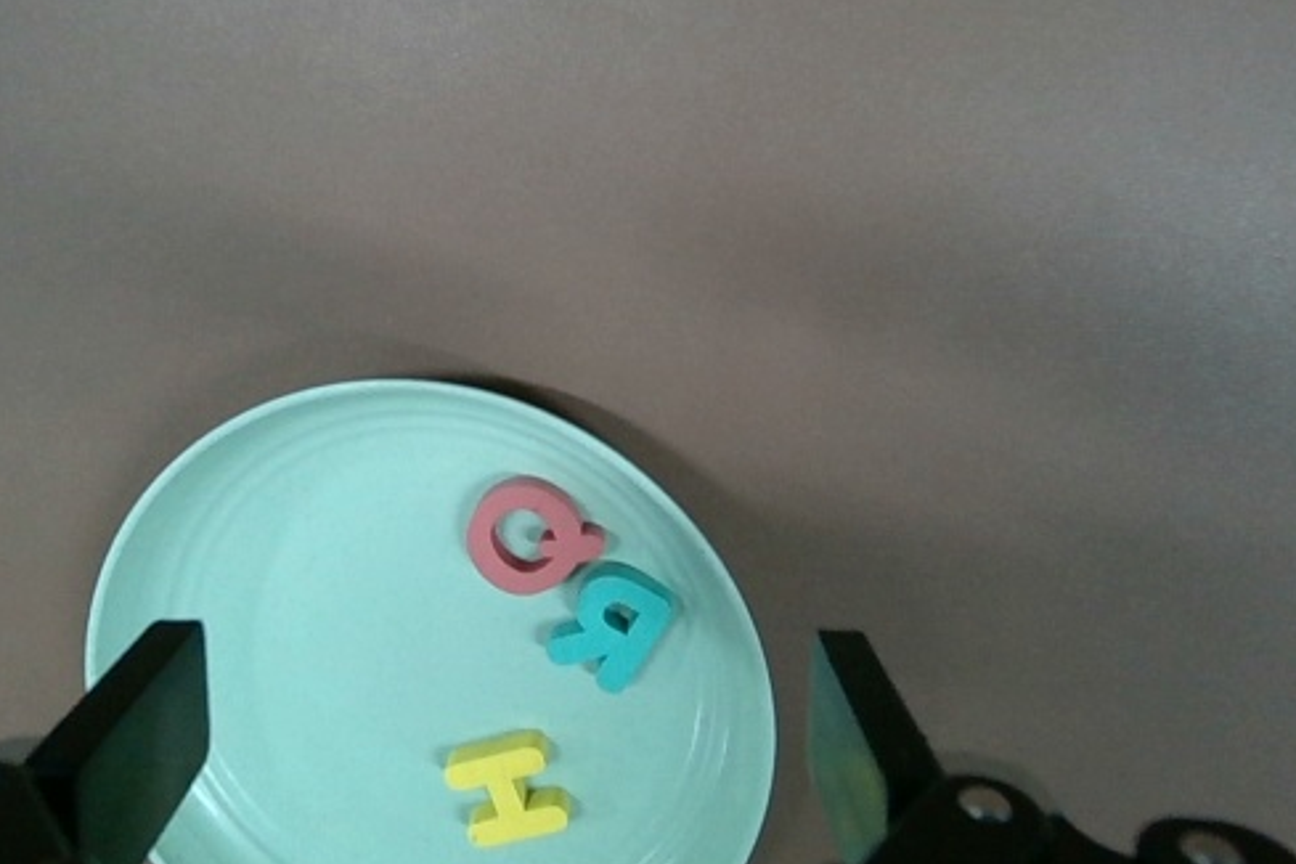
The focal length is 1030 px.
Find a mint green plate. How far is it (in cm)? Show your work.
Location: (306, 531)
Endpoints: (88, 647), (759, 647)
Size in the image = 759 - 88 = 671 px
Real size: about 19.1 cm
Distance from the camera = focal length * real size / size in the image = 1030 * 19.1 / 671 = 29.3 cm
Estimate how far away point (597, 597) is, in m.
0.288
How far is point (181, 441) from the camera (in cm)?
31.0
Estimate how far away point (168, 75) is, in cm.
28.9
